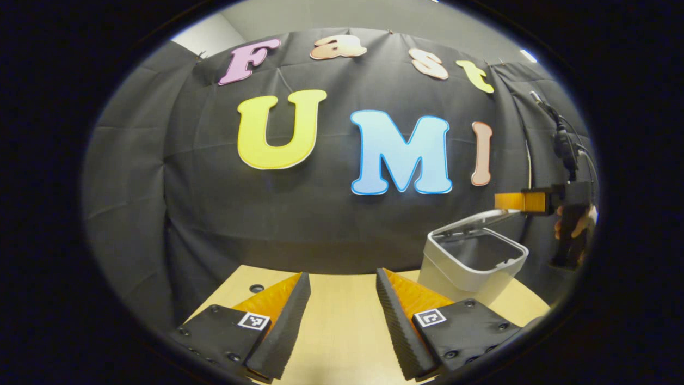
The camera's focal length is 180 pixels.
whats closer to the camera the table at (340,328) or the surface at (332,85)
the table at (340,328)

Estimate the camera's range to the surface at (365,91). (Unit: mm)
576 mm

Can you tell how far the surface at (370,124) is from the camera, in mm?
578 mm

Roughly how far is the table at (340,328) from the surface at (197,148) in the actual scene, in mm?
928 mm

Depth to the surface at (197,148), please. (Unit: mm)
545 mm

For this image, determine the depth of the surface at (368,171). (Unit: mm)
592 mm

Give me the range from the camera to the surface at (362,263). (Unit: mm)
637 mm

How much distance separates the camera from the surface at (312,150), in mm?
585 mm

